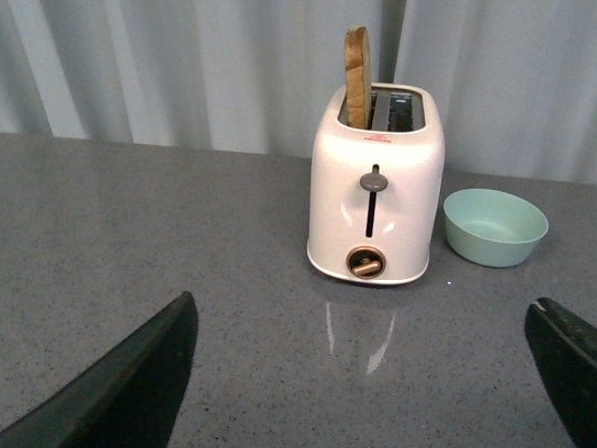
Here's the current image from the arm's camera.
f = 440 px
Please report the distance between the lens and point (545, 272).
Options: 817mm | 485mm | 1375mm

485mm

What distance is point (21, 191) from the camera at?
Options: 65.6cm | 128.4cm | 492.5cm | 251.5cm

65.6cm

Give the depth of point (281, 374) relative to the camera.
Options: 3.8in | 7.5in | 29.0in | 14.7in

14.7in

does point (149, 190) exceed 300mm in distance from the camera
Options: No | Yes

Yes

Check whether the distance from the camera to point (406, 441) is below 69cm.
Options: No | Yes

Yes

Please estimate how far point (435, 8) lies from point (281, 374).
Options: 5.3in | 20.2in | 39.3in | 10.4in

20.2in

